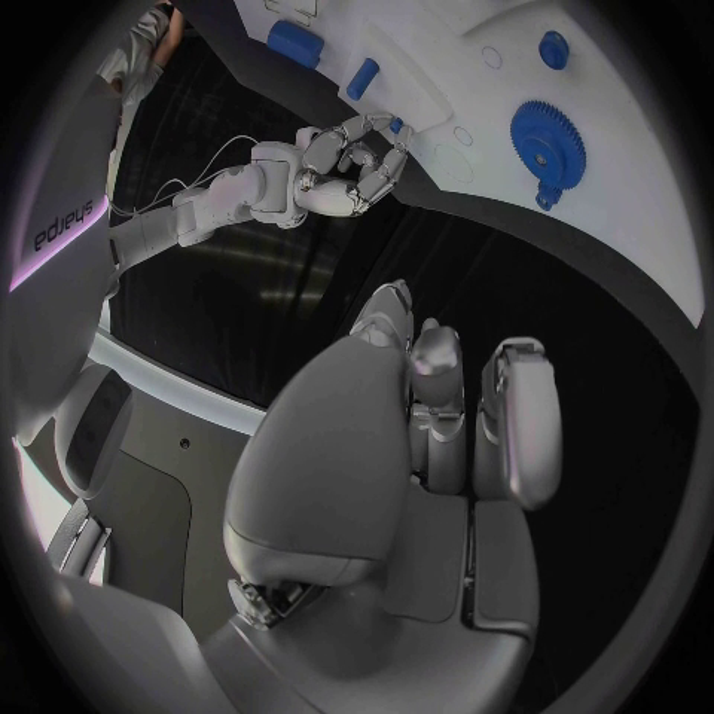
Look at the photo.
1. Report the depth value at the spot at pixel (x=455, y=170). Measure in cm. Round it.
21 centimetres or so.
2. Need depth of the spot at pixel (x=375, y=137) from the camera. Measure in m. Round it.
Approximately 0.28 metres.
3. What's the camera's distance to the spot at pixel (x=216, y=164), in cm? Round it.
Roughly 55 centimetres.
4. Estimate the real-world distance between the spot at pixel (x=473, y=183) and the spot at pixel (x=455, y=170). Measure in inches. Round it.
Straight line: 1 inch.
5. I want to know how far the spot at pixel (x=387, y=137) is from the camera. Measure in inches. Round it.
Somewhere near 9 inches.
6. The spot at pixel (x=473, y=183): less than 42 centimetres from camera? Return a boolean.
True
